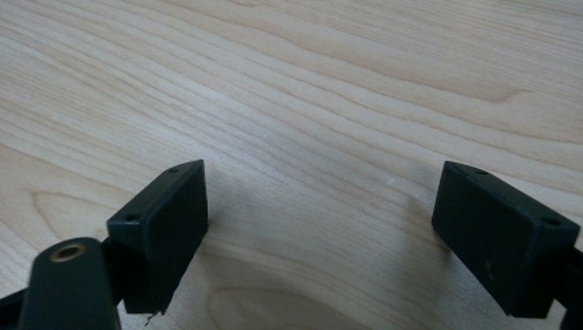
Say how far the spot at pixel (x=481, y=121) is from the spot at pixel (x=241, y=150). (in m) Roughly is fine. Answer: 0.10
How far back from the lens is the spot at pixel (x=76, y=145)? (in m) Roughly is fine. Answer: 0.12
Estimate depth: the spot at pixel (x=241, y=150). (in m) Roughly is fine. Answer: 0.12
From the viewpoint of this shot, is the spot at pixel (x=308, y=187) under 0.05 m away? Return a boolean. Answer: False
